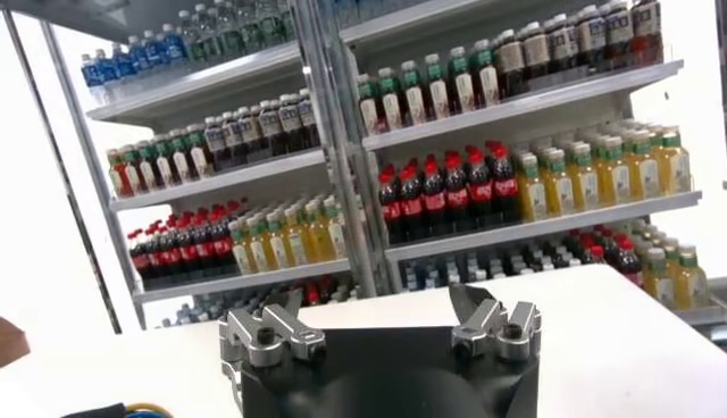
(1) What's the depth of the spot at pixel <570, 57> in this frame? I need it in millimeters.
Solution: 1061 mm
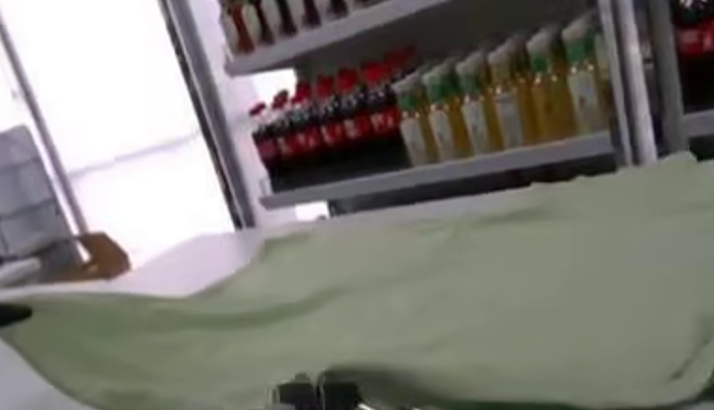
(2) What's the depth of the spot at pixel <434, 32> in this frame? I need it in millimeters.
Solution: 1651 mm
